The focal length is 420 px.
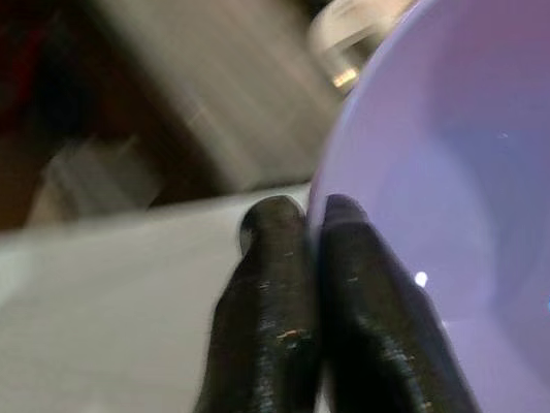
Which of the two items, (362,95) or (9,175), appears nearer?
(362,95)

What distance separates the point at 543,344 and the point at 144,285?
0.454 ft

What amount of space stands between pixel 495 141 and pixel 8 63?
39.72 inches

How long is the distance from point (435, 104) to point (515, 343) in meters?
0.082

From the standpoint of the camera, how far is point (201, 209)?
0.208m

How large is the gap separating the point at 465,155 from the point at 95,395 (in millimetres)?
130

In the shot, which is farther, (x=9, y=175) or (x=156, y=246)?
(x=9, y=175)

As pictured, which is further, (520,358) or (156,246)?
(156,246)

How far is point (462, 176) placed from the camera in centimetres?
12.4

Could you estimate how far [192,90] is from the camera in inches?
12.33

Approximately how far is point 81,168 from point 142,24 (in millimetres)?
568

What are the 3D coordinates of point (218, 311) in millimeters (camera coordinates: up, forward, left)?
(-16, 64, 9)

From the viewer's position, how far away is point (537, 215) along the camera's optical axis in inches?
5.16

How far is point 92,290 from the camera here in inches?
5.58

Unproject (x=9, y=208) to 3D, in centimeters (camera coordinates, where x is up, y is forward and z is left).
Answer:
(-0.3, 85.3, 54.5)

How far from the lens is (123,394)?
0.127m

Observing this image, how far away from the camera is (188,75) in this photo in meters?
0.315

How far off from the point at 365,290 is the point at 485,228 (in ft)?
0.281

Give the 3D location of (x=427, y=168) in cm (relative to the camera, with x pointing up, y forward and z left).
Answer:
(1.1, 12.1, -4.4)

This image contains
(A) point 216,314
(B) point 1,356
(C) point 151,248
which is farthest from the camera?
(C) point 151,248

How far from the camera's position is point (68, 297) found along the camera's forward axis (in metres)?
0.134

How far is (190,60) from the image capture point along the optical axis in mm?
316

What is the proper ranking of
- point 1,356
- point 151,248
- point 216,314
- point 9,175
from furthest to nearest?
point 9,175
point 151,248
point 1,356
point 216,314
